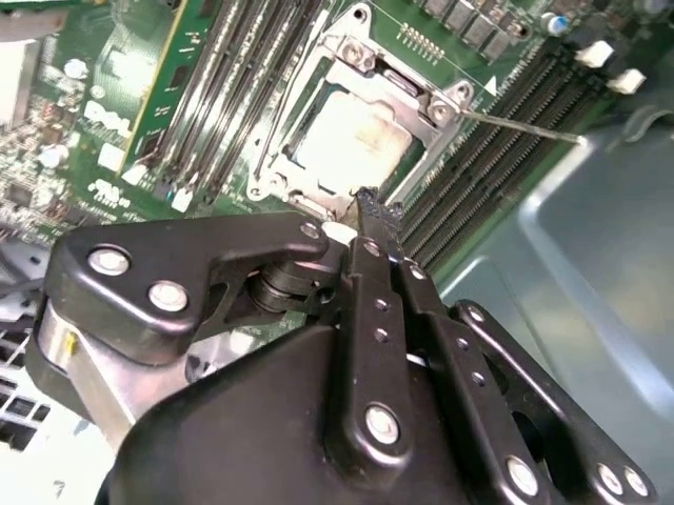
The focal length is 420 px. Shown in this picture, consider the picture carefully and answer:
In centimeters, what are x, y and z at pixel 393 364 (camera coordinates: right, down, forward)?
(1.1, 2.1, 7.6)

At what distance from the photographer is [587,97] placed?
18.6 cm

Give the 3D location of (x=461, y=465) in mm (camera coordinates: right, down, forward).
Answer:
(21, 36, 70)

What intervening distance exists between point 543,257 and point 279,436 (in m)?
0.167

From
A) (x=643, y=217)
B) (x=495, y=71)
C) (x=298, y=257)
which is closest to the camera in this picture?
(x=298, y=257)

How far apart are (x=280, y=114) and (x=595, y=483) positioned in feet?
0.559

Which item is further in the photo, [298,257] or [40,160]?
[40,160]

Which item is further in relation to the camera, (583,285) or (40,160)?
(40,160)

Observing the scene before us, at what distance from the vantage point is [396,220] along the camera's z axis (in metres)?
0.156

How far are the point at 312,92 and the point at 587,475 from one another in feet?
0.539

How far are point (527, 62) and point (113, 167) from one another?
199 mm

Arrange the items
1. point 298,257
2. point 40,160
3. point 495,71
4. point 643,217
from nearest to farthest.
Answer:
point 298,257 < point 643,217 < point 495,71 < point 40,160

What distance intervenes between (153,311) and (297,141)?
0.141 meters

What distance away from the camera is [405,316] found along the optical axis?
0.355 feet

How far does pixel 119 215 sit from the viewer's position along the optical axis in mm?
220

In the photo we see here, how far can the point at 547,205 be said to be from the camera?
206mm

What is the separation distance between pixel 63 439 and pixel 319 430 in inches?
9.01

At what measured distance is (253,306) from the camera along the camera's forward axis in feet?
0.355

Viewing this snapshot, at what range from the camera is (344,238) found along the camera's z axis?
13.3 cm

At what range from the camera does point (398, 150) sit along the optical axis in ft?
0.637

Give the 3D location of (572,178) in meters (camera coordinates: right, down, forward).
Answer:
(0.114, -0.035, 0.200)

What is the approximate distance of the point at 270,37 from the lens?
0.171m
